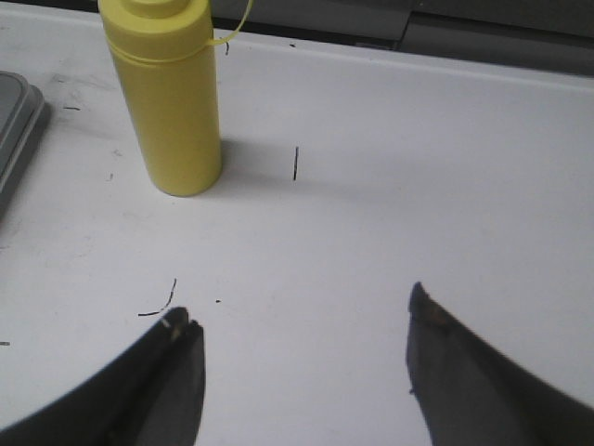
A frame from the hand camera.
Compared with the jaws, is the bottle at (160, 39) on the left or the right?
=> left
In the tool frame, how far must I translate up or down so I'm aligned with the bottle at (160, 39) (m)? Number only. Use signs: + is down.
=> -0.071
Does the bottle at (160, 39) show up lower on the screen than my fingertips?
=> no
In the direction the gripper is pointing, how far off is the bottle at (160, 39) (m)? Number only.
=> 0.169
